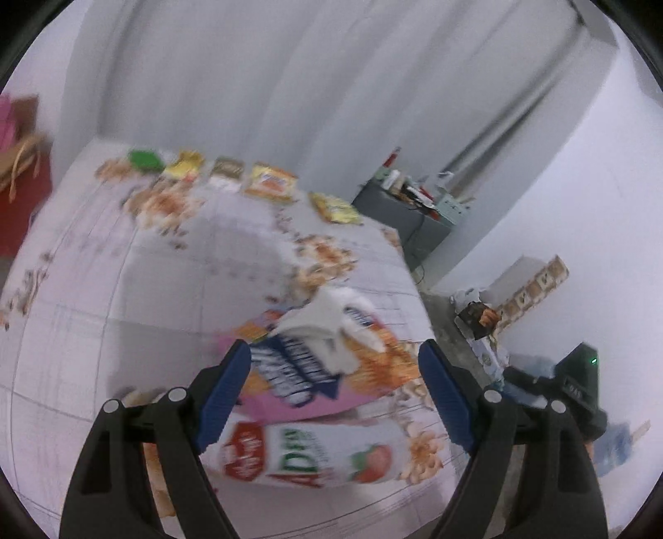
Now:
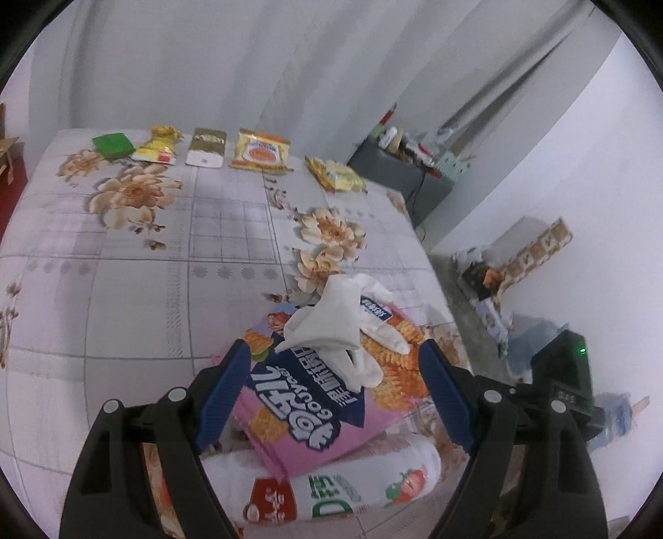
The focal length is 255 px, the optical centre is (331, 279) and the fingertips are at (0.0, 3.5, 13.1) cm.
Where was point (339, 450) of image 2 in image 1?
[313, 413]
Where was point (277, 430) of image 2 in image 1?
[261, 386]
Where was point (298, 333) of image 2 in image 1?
[288, 323]
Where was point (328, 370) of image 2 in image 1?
[312, 358]
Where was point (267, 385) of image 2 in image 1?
[259, 357]
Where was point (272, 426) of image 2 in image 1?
[257, 382]
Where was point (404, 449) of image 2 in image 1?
[372, 426]
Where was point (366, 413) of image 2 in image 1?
[339, 391]
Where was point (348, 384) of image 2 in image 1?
[327, 368]
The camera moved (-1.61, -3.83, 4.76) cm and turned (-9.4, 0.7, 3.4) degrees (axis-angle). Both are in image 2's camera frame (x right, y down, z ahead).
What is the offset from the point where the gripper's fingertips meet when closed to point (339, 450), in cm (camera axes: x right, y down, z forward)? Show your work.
Same point in image 1: (313, 413)
Lens distortion: too large to triangulate
Depth ≈ 13.2 cm
Right of the camera ≈ 0.5 cm
Down from the camera ≈ 10.6 cm
From the fingertips = (right, down, depth) - fingertips = (0.5, 10.6, 13.2) - (0.0, 3.5, 13.1) = (0.5, 7.1, 0.1) cm
Between the fingers? no
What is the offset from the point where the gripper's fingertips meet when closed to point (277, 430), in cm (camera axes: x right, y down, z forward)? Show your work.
Same point in image 1: (261, 386)
Lens distortion: too large to triangulate
Depth ≈ 13.1 cm
Right of the camera ≈ -3.2 cm
Down from the camera ≈ 9.1 cm
From the fingertips = (right, down, depth) - fingertips = (-3.2, 9.1, 13.1) - (0.0, 3.5, 13.1) = (-3.2, 5.6, 0.0) cm
Between the fingers? no
